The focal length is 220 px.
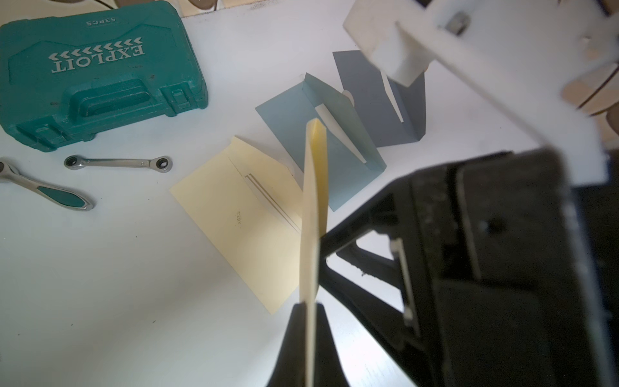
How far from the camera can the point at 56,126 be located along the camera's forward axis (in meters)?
0.28

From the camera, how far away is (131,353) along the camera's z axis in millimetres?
244

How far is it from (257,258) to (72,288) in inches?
8.65

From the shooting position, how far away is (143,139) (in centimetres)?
33.1

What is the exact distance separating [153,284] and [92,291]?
69mm

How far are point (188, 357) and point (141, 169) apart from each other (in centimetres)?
24.6

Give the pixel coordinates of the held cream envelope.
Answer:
(313,201)

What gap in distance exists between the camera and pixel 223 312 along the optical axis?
26.6 cm

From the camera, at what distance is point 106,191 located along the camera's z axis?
30.0cm

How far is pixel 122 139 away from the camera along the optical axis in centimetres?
32.8

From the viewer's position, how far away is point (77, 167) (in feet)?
0.99

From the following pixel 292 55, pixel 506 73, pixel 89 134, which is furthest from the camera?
pixel 292 55

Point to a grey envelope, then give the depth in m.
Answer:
[364,100], 0.405 m

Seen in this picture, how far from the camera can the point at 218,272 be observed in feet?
0.92

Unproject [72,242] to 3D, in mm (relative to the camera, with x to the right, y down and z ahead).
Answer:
(-303, 59, 276)

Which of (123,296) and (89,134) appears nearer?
(123,296)

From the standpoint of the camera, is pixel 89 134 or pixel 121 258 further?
pixel 89 134

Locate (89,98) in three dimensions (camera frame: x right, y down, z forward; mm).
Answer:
(-307, -124, 301)

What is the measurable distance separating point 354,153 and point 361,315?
0.30 meters

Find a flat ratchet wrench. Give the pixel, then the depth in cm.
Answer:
(117, 163), 30.9 cm

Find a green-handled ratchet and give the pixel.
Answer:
(50, 191)

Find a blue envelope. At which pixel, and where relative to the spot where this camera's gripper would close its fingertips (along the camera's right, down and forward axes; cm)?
(287, 120), offset (-3.6, -16.7, 27.6)
